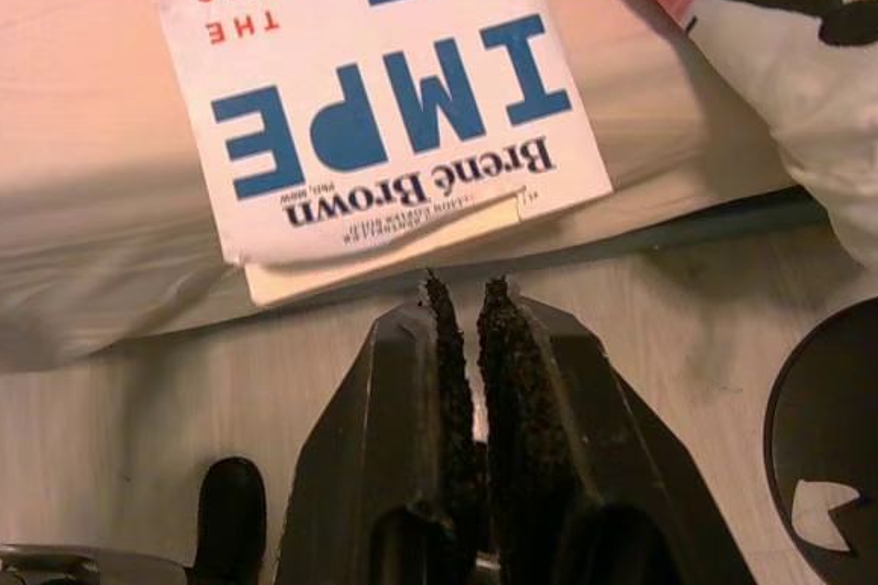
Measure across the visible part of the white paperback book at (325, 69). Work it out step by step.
True size ≈ 14.7 cm
Edge pixels: (189, 108), (545, 7)
Size in the image = √((545 - 189)² + (108 - 7)²) = 370 px
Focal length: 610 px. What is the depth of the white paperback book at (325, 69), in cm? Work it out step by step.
Distance = focal length · true size / size in the image = 610 · 14.7 / 370 = 24.2 cm
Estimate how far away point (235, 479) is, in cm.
64.1
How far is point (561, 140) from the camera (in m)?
0.249
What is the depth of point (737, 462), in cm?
64.6
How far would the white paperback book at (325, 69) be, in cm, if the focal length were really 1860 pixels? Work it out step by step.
Distance = focal length · true size / size in the image = 1860 · 14.7 / 370 = 73.9 cm
